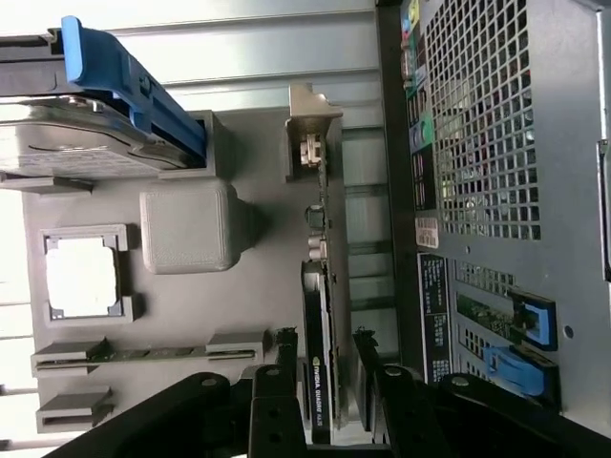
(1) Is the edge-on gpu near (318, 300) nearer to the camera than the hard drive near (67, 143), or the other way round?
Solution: The hard drive.
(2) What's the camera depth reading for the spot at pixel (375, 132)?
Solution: 10.0 inches.
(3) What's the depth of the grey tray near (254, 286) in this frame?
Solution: 9.9 inches.
